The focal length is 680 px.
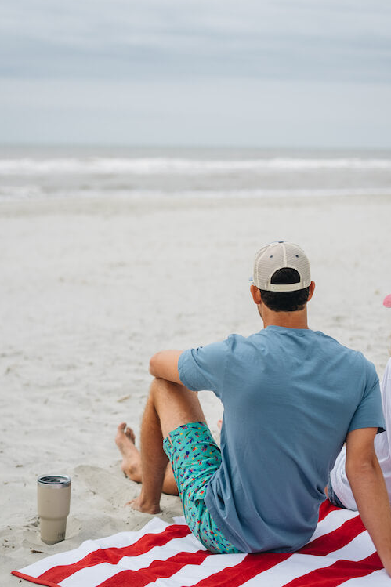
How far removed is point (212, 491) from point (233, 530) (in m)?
0.15

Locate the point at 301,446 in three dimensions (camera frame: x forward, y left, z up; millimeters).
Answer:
(2184, -340, -491)

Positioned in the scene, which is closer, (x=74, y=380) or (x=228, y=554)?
(x=228, y=554)

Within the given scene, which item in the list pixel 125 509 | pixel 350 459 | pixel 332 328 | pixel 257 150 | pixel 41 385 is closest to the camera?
pixel 350 459

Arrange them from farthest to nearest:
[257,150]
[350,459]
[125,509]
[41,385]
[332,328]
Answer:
[257,150] → [332,328] → [41,385] → [125,509] → [350,459]

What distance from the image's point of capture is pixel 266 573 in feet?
7.51

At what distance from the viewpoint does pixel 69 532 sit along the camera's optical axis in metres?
2.82

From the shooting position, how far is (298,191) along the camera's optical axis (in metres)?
22.5

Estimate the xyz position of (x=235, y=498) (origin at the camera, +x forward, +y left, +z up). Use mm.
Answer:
(2280, -134, -689)

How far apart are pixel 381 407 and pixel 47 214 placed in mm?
13021

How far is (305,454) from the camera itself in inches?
86.7

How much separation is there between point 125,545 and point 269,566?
610mm

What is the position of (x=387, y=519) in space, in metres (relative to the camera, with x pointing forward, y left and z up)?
(2.18, -0.61, -0.72)

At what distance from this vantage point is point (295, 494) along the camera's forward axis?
227 centimetres

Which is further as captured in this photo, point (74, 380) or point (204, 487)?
point (74, 380)

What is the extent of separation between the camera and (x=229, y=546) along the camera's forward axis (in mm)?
2416

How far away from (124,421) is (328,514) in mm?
1759

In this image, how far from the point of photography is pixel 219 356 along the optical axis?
2.13 m

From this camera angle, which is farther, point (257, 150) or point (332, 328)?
point (257, 150)

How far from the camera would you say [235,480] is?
2264 millimetres

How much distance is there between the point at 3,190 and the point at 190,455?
65.1 feet

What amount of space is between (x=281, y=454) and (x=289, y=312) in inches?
18.2

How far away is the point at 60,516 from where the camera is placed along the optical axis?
2.66 m
